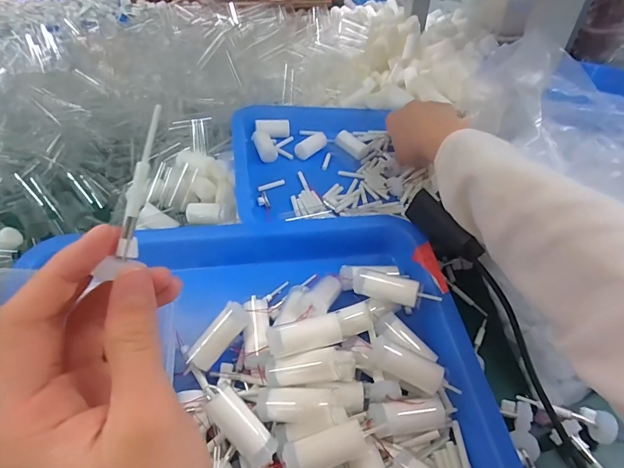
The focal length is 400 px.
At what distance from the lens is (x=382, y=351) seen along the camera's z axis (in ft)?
0.88

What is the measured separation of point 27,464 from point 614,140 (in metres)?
0.53

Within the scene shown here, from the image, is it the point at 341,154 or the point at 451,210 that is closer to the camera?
the point at 451,210

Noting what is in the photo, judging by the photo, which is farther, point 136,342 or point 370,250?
point 370,250

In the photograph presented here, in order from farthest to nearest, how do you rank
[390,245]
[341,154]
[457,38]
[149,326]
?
[457,38], [341,154], [390,245], [149,326]

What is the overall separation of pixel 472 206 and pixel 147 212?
0.30m

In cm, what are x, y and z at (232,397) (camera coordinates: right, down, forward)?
(-4.9, 10.1, 24.8)

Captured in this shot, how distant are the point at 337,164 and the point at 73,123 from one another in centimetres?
31.7

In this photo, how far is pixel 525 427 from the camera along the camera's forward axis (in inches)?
10.89

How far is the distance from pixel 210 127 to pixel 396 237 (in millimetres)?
269

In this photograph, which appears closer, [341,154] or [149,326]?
[149,326]

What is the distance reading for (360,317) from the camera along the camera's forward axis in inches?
11.28

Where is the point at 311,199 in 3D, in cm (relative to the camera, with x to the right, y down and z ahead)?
(0.0, -3.6, 42.1)

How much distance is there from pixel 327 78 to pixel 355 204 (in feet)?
0.83

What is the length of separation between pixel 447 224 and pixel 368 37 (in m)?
0.42

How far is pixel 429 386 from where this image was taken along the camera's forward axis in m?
0.27

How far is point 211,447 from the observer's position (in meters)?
0.24

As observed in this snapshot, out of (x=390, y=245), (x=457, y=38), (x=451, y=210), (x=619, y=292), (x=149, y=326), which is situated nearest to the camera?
(x=149, y=326)

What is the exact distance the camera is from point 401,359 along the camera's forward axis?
0.27 m

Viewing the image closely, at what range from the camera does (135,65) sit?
0.50 m

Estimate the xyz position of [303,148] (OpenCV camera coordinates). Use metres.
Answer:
(-0.010, -0.099, 0.464)

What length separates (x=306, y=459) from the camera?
233mm

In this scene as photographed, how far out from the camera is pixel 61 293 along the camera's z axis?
140 millimetres
